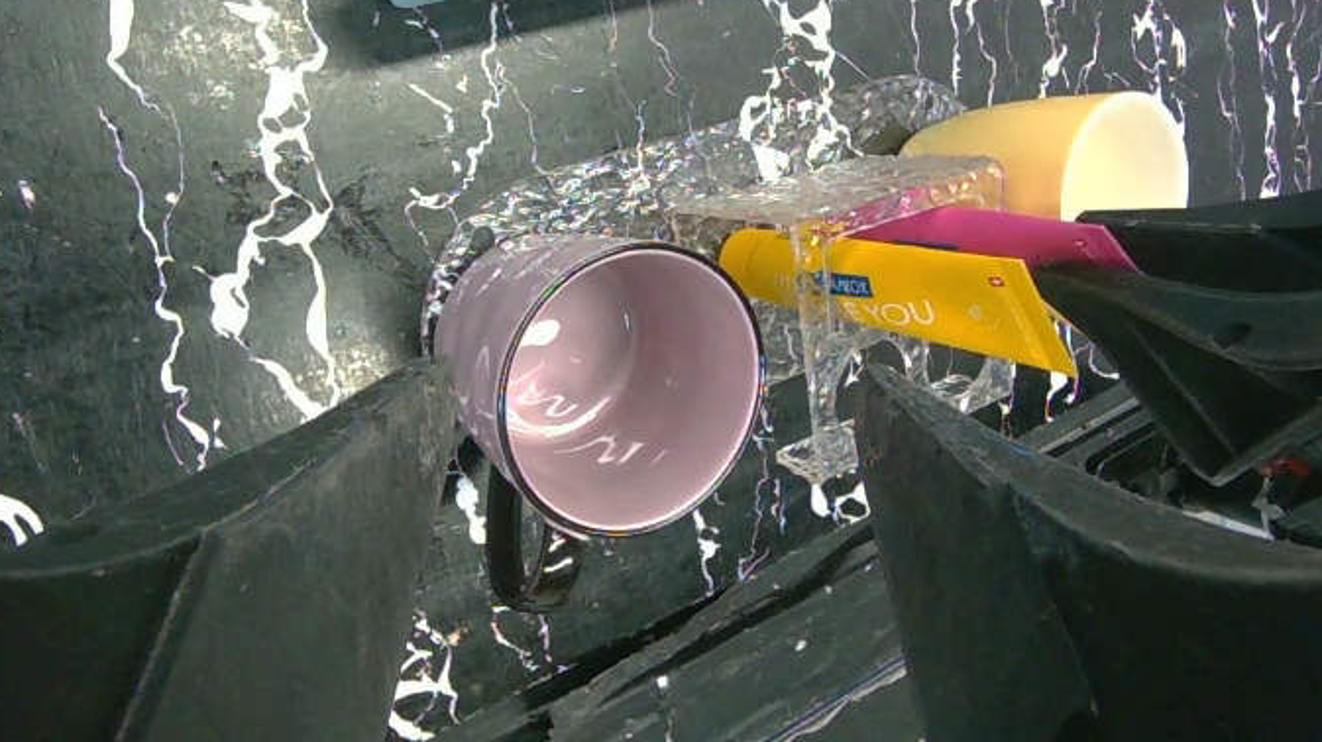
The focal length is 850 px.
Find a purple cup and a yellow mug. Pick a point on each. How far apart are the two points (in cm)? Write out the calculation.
Purple cup: pixel (596, 338), depth ~ 32.3 cm
Yellow mug: pixel (1087, 152), depth ~ 31.3 cm
Offset in the image plane ~ 19.6 cm
Depth offset = 32.3 - 31.3 = 1.0 cm
Total distance = sqrt(offset in the image plane**2 + depth offset**2) = sqrt(19.6**2 + 1.0**2) = 19.6 cm
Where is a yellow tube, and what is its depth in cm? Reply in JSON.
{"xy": [953, 299], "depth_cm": 25.7}
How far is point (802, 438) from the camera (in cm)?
39.1
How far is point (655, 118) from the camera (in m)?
0.345
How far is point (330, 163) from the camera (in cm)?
28.7
